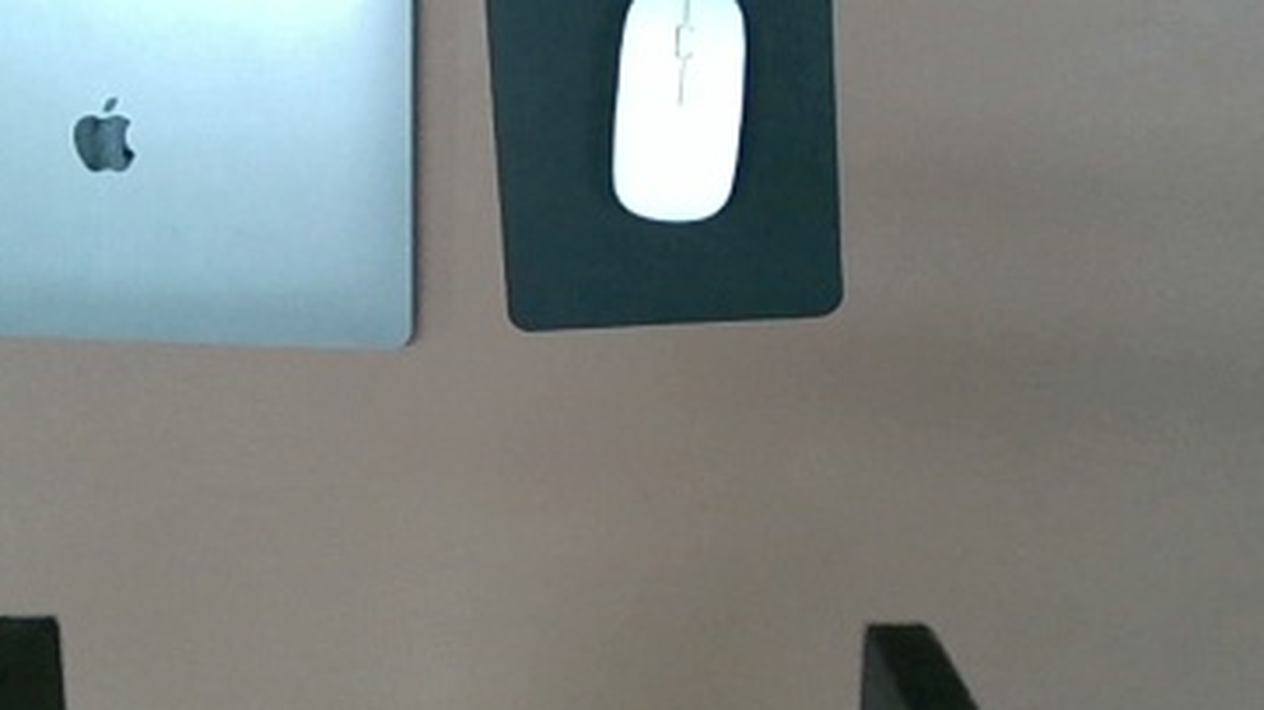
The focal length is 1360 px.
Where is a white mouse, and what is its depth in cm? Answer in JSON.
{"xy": [681, 99], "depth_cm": 63.1}
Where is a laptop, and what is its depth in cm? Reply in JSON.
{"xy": [96, 124], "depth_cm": 65.8}
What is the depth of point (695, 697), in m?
0.702
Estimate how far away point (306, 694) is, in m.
0.711
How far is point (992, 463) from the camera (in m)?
0.676
